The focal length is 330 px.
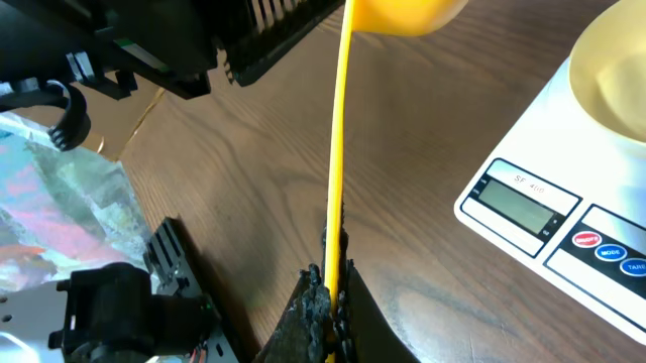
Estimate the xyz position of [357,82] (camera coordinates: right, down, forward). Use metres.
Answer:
(0.050, -0.128, 0.429)

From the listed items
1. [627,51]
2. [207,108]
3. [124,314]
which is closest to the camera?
[627,51]

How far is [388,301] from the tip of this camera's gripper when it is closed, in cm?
23.2

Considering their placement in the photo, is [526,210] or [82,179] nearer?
[526,210]

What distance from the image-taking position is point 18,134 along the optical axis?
0.666 meters

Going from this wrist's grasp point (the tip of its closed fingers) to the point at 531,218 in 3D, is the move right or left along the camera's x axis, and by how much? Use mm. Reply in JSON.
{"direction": "right", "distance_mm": 162}

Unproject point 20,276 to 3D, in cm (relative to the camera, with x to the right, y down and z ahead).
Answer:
(-72.6, 23.6, 78.8)

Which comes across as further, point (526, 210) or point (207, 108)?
point (207, 108)

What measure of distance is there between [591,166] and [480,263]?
10.8 centimetres

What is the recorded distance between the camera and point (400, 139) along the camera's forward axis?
0.361 meters

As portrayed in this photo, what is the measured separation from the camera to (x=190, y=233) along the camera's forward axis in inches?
20.04

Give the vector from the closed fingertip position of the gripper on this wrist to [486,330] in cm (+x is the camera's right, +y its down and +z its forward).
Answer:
(13.0, 8.3, 15.9)

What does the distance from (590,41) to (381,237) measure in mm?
223

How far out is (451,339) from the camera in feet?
0.867

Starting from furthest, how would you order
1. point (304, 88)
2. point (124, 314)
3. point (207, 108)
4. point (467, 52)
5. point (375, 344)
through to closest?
1. point (207, 108)
2. point (304, 88)
3. point (467, 52)
4. point (124, 314)
5. point (375, 344)

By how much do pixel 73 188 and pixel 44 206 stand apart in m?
0.069

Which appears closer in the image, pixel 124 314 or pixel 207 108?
pixel 124 314

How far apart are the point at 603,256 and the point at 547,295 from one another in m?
0.047

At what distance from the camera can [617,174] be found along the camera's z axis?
0.735ft

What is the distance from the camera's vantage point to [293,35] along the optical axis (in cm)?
14.0

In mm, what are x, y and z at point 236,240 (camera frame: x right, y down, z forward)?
(-114, 83, 447)

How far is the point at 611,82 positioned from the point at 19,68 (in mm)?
332

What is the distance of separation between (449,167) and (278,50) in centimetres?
23.3

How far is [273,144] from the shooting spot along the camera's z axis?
0.476 m

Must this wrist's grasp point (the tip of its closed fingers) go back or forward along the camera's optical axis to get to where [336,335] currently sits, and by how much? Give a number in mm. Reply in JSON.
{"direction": "back", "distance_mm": 29}

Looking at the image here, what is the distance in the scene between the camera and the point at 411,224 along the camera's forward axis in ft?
1.046

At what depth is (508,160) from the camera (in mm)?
270
